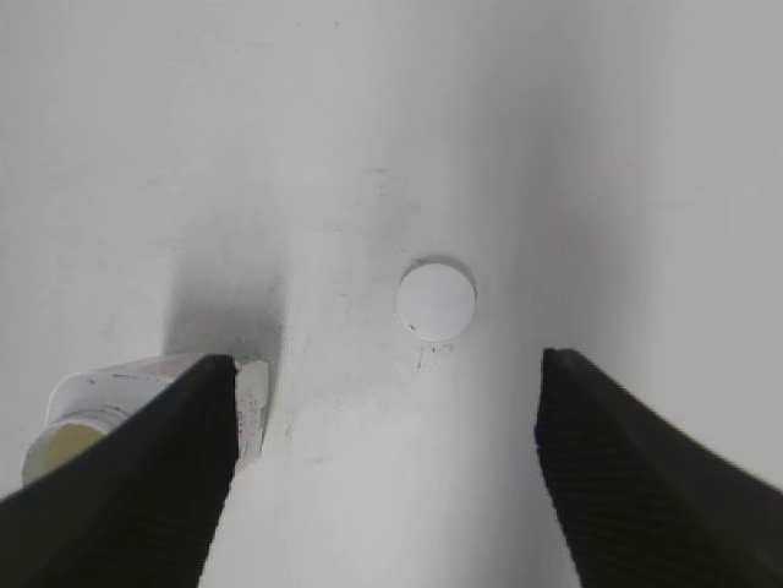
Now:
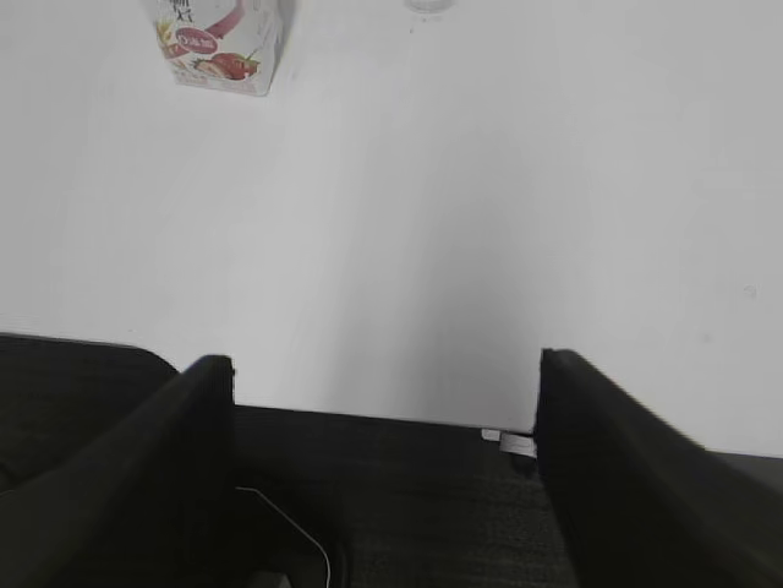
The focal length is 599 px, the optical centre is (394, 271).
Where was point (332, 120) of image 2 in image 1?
[334, 487]
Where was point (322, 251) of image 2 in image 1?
out of view
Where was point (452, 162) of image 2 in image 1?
[474, 535]
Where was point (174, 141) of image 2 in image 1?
hidden
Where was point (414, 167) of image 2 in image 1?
[431, 542]
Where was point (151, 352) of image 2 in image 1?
out of view
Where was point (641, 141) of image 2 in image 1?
hidden
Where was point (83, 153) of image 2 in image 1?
hidden
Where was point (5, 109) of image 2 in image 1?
out of view
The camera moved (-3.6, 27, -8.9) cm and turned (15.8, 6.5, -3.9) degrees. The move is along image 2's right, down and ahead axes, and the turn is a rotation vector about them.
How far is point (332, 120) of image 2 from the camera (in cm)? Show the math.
Match in image 1: (334, 487)
Lens distortion: small
Without the rotation = (334, 487) rotated by (-15.8, -6.5, 3.9) degrees = (225, 700)
Disparity in y = 700 − 120 = 580 px
Pixels from centre = 700 − 271 = 429 px
Depth = (focal length × move down − pixels from centre × move ahead) / disparity = (599 × 27 − 429 × (-8.9)) / 580 = (16173 − (-3818.1)) / 580 = 19991.1 / 580 = 34.5 cm
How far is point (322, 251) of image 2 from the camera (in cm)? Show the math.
Match in image 1: out of view, so can't triangulate
Estimated depth ≈ 32.6 cm
